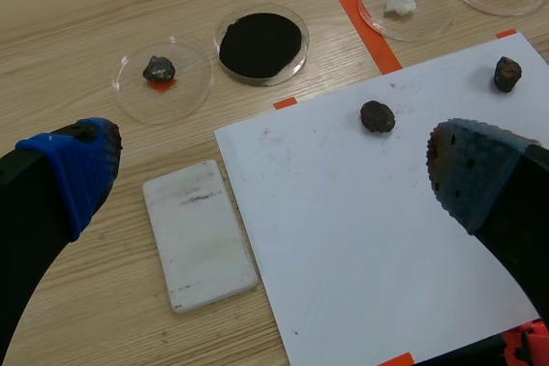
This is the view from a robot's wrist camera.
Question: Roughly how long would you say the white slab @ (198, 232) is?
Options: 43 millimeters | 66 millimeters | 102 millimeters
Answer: 102 millimeters

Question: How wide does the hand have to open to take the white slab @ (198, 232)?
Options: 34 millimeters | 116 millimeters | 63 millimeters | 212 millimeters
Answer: 63 millimeters

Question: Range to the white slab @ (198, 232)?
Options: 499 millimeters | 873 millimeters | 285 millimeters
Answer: 285 millimeters

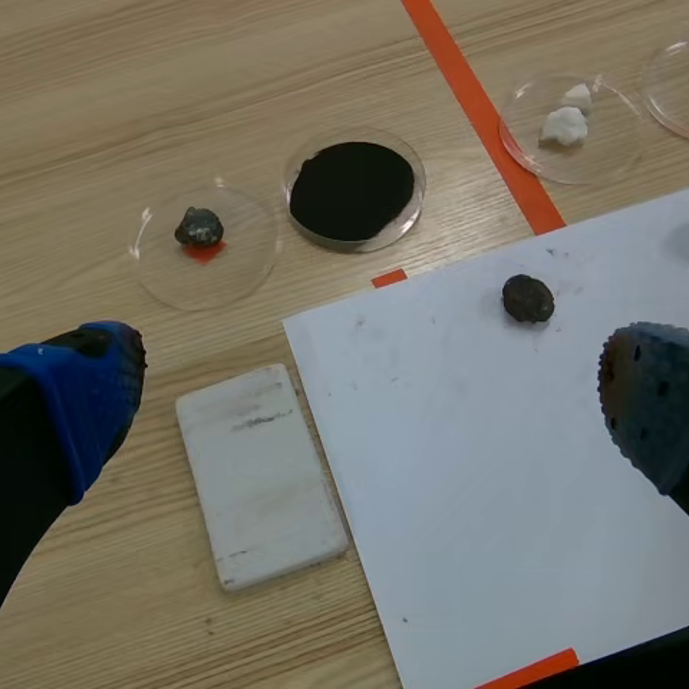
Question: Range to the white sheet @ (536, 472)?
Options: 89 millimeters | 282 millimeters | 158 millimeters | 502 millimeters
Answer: 282 millimeters

